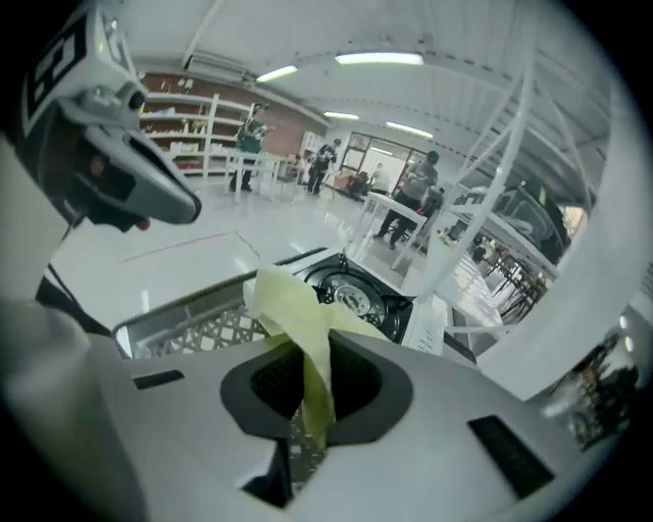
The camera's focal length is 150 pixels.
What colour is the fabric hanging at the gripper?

Pale yellow-green.

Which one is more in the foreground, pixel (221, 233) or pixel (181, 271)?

pixel (181, 271)

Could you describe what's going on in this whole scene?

A gripper camera looks out over a bright indoor room, with a piece of fabric held near the gripper and a black cooktop just beyond it. Several people are standing around in the background near white tables. There are shelves along the far wall and a white metal frame on the right.

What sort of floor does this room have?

The room has a shiny, pale floor.

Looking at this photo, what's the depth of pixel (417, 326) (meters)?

0.24 m

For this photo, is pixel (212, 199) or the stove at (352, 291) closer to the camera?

the stove at (352, 291)

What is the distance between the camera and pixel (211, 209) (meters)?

1.89 m

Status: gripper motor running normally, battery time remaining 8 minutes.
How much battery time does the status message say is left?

8 minutes.

